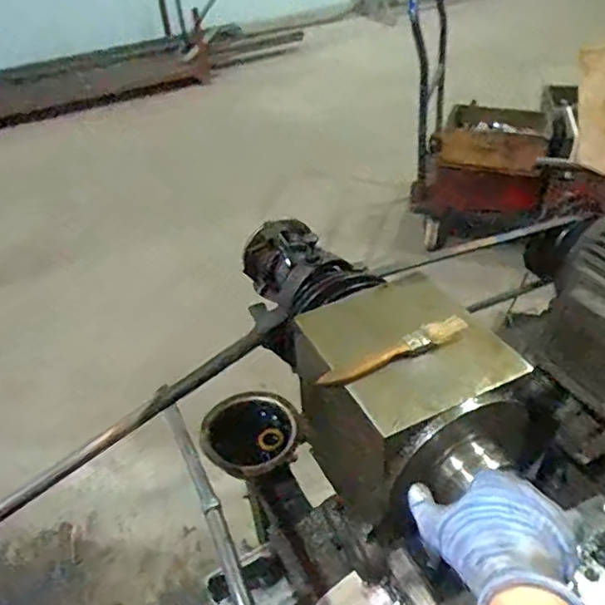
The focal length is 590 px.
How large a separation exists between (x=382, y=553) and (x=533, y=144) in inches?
81.69

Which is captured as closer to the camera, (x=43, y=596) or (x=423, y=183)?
(x=43, y=596)

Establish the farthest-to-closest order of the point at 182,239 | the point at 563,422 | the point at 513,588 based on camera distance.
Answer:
the point at 182,239 → the point at 563,422 → the point at 513,588

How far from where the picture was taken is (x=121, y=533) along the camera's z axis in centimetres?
190.4

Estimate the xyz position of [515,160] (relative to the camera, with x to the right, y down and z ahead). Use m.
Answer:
(0.843, -0.561, 2.317)

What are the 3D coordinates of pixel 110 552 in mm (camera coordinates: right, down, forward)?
(-497, 646, 1514)

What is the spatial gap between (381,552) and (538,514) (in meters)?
0.222

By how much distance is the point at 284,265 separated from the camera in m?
0.761

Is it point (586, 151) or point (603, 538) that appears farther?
point (586, 151)

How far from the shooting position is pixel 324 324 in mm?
608

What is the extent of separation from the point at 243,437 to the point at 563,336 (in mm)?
423

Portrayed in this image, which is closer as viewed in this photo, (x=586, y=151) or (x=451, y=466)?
(x=451, y=466)

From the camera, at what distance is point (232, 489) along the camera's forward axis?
148.7cm

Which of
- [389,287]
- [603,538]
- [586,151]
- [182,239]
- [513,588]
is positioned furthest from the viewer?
[182,239]

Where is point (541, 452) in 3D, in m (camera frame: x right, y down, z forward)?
(0.298, 0.187, 0.730)

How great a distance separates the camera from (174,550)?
1.508 m

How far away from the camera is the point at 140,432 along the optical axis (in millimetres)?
1819

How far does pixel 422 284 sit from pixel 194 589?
117.4 cm

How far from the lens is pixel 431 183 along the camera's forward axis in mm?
2348

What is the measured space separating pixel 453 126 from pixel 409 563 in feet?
6.502

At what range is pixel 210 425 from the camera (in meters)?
0.800

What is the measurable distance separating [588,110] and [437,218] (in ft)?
4.729

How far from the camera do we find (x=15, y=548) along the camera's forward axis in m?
1.506
